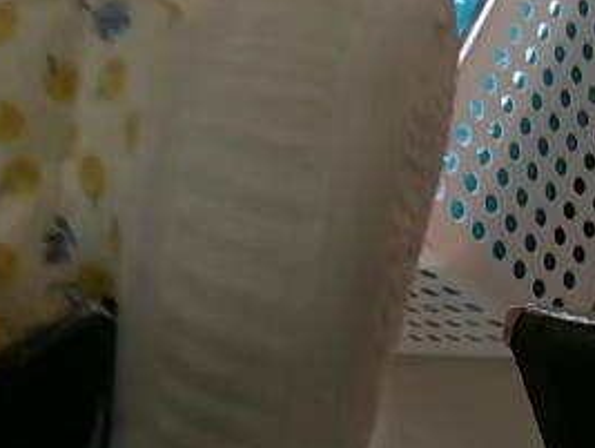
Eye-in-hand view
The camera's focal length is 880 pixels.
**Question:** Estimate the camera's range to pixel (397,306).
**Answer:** 10.8 cm

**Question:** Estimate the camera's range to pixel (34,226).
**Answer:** 13.2 cm

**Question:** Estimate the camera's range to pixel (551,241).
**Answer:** 41.6 cm

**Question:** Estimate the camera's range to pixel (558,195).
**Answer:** 42.1 cm

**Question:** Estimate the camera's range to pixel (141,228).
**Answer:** 10.3 cm

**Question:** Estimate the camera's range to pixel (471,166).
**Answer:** 39.1 cm

